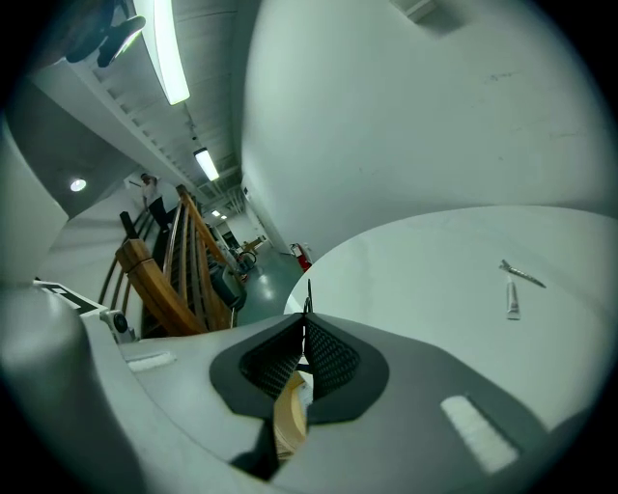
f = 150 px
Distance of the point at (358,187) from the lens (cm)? around 65.2 cm
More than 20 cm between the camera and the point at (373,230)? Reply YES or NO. YES
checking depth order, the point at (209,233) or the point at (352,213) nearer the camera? the point at (352,213)
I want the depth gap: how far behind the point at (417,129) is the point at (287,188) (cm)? around 106.0 cm
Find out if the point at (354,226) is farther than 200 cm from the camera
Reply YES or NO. NO
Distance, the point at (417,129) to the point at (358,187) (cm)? around 36.6 cm
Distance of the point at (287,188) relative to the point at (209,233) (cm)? around 200.1 cm
